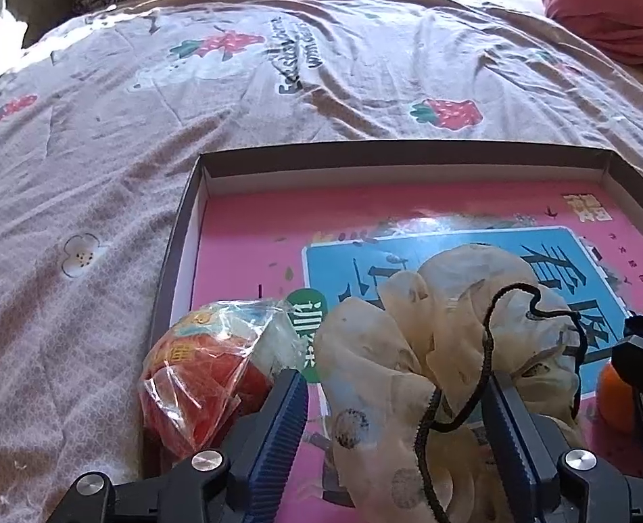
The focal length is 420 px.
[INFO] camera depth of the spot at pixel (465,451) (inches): 3.8
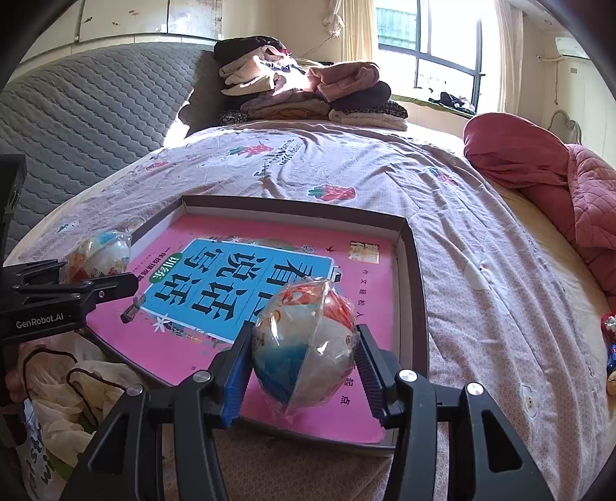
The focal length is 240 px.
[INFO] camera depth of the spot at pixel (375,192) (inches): 13.9
